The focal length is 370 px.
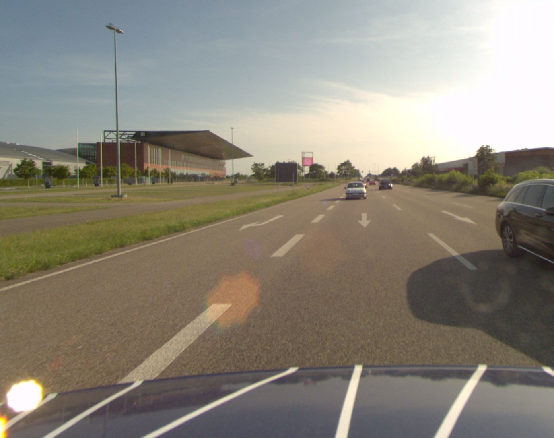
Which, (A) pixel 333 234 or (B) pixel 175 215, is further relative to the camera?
(B) pixel 175 215

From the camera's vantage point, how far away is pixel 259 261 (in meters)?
8.10

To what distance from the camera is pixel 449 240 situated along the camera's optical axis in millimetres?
8860

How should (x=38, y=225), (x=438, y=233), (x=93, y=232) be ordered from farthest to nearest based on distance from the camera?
1. (x=38, y=225)
2. (x=93, y=232)
3. (x=438, y=233)

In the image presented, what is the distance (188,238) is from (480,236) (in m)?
8.66

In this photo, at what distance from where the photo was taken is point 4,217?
29.3m

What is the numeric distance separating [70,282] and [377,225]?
8.69 m

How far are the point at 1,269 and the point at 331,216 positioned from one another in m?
11.1

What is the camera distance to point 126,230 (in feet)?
48.8

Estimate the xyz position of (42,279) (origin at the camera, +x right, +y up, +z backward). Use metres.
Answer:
(-4.15, -1.06, -8.14)

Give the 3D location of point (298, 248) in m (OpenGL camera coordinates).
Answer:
(0.64, -0.73, -9.25)

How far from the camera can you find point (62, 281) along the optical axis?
7.80 meters

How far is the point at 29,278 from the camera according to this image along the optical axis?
26.2 feet

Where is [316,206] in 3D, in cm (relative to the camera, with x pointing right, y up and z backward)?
(270, 82, -2342)

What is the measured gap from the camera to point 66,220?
27.2 m

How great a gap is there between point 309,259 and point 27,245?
27.6 ft

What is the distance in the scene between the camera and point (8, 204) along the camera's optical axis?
40.6 metres

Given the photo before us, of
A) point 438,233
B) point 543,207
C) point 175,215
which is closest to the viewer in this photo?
point 543,207

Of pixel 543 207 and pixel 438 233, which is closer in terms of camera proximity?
pixel 543 207

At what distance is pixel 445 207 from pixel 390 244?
10.5 metres

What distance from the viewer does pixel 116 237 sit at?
1322 cm

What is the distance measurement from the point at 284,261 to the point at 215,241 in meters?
3.87
